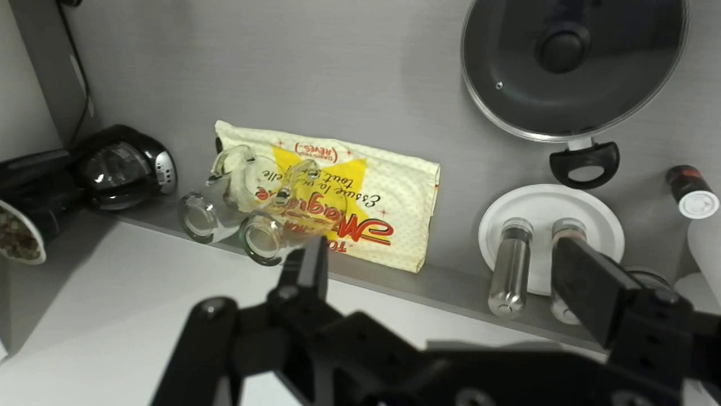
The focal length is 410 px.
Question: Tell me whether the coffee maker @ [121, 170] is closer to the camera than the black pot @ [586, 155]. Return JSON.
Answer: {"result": false}

